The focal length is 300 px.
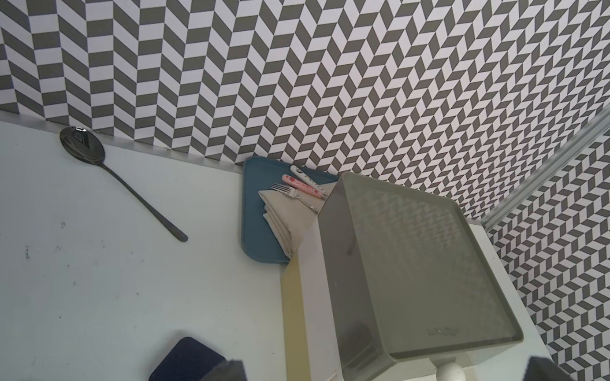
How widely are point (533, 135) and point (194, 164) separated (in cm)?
74.7

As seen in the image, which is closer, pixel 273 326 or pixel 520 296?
pixel 273 326

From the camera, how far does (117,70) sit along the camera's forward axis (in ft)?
1.523

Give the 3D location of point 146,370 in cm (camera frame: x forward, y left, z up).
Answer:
(35.0, 16.1, -17.8)

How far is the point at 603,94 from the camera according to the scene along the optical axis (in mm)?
564

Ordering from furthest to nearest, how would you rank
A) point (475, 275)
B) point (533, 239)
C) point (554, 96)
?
point (533, 239)
point (554, 96)
point (475, 275)

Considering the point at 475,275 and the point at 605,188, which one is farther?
the point at 605,188

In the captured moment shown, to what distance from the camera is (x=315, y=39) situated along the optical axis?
0.450 meters

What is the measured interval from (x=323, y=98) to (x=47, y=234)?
15.36 inches

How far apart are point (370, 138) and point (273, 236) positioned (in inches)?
10.56

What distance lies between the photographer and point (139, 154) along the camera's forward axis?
0.514m

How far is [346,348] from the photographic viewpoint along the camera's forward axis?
27.0cm

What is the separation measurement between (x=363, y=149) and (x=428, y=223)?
28.8cm

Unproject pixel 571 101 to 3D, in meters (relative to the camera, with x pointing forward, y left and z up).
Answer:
(0.573, -0.610, 0.196)

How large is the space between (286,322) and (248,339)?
50mm

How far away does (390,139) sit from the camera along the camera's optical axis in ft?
1.978

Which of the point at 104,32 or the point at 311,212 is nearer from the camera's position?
the point at 104,32

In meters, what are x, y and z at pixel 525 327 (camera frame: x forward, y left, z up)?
(0.625, -0.539, -0.318)

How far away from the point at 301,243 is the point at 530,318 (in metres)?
0.674

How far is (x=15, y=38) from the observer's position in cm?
43.2

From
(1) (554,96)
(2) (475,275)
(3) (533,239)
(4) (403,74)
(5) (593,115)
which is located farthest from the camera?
(3) (533,239)

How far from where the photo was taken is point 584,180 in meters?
0.629

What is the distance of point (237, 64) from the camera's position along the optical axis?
18.48 inches
